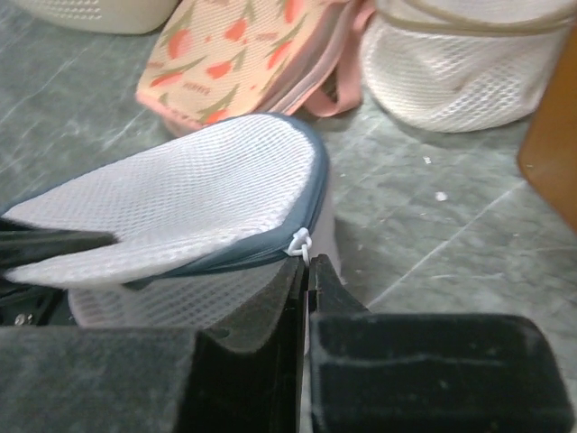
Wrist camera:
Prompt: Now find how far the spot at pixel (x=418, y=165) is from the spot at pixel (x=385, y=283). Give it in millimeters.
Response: About 90 millimeters

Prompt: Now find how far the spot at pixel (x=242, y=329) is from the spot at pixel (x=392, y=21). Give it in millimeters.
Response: About 239 millimeters

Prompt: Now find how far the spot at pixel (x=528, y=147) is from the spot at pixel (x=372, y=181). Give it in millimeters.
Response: About 110 millimeters

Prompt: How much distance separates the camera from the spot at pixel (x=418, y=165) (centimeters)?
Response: About 28.1 centimeters

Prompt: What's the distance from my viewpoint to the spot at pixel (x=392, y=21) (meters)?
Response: About 0.248 meters

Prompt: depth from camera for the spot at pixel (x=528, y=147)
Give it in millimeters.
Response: About 215 millimeters

